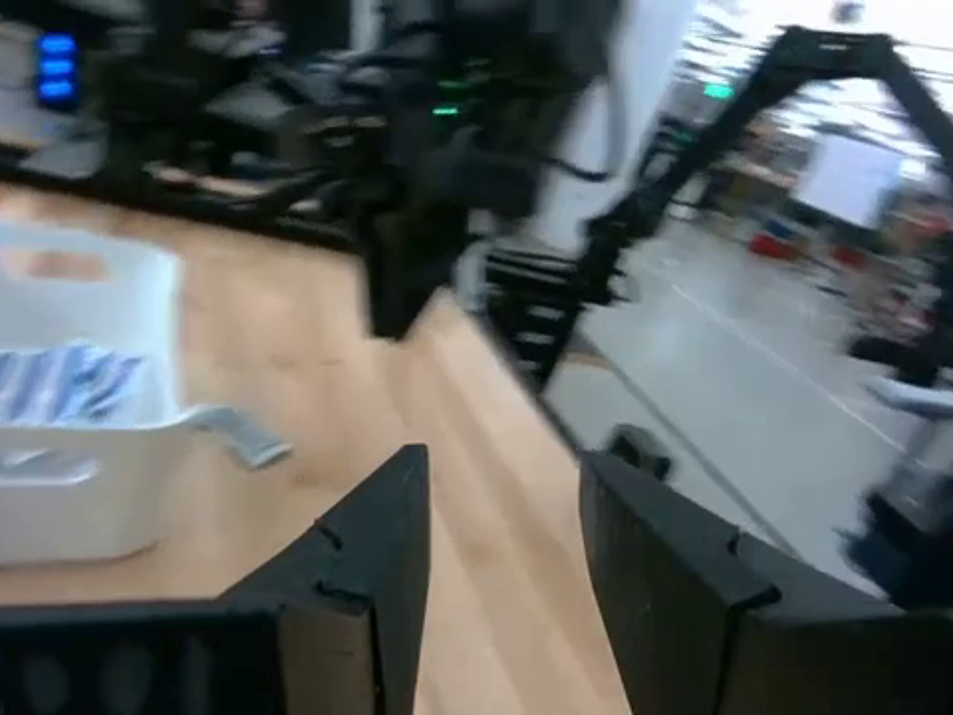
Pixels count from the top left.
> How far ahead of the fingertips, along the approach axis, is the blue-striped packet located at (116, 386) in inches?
9.3 inches along the approach axis.
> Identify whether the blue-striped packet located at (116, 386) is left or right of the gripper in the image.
Pretty sure it's left.
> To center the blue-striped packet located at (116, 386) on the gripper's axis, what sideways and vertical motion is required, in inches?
Move 7.9 inches to the left and 3.1 inches down.
